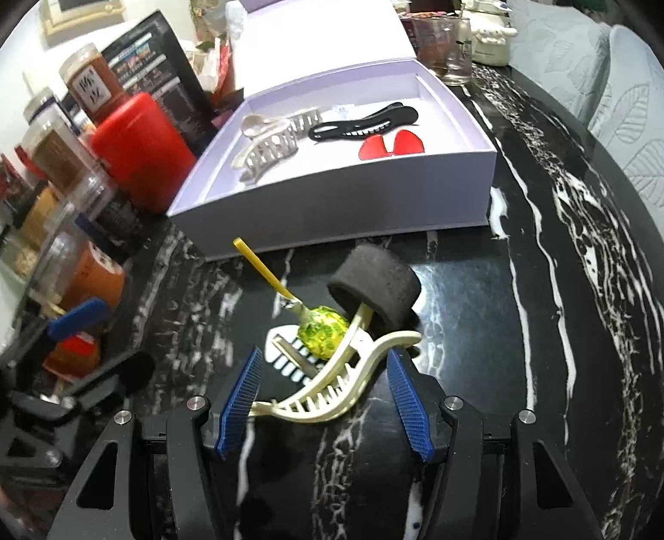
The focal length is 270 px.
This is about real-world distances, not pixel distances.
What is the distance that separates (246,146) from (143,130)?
139 millimetres

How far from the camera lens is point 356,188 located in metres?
0.143

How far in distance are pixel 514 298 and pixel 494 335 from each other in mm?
27

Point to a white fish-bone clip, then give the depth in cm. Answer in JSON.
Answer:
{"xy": [287, 361], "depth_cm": 14.3}

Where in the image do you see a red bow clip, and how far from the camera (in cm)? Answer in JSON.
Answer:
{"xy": [409, 143], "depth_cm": 16.4}

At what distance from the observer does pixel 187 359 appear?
16.5 centimetres

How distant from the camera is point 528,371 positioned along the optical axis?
0.336 feet

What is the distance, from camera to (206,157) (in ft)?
0.701

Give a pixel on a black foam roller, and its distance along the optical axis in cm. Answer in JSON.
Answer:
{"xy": [373, 288], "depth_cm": 11.7}

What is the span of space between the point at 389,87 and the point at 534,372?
0.322 m

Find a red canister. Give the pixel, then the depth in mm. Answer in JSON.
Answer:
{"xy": [141, 150], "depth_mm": 227}

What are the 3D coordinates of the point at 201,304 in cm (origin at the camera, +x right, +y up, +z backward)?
(-10.2, -2.6, -18.9)

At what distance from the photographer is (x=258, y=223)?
17.2 centimetres

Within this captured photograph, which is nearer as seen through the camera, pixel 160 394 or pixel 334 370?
pixel 334 370

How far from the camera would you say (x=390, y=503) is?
88 mm

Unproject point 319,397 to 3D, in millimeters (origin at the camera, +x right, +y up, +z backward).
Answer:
(-6, -62, -118)

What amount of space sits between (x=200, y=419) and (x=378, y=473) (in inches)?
3.48

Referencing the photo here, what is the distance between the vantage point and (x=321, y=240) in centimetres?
18.2

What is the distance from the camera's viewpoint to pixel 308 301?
0.163 meters

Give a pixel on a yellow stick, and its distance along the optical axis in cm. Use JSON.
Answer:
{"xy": [324, 333], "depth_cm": 12.5}

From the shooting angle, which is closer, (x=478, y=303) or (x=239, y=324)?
(x=478, y=303)

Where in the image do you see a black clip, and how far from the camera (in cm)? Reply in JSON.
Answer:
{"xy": [361, 122], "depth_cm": 23.0}

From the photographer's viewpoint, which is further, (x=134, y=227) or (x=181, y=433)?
(x=134, y=227)
